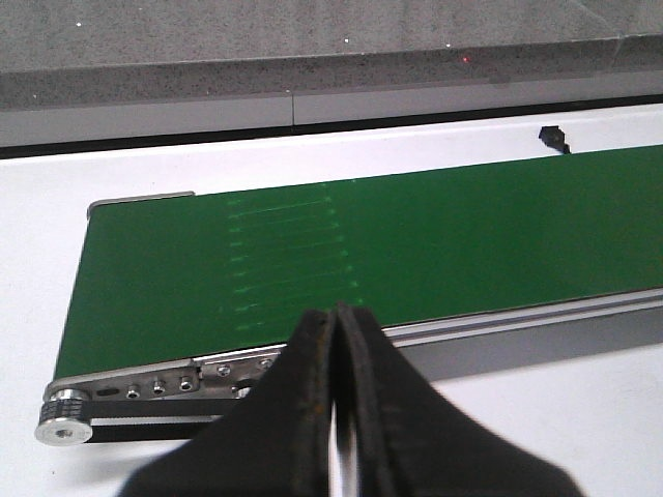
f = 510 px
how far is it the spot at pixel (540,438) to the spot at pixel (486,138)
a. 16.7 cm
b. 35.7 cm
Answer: b
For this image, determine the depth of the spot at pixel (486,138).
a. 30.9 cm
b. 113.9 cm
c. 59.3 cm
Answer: c
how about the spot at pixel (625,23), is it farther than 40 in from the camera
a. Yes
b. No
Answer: b
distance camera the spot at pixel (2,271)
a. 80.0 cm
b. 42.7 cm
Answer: b
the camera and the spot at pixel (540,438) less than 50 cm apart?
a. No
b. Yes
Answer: b
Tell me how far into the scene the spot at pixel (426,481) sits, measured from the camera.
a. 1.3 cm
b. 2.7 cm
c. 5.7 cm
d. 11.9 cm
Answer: c
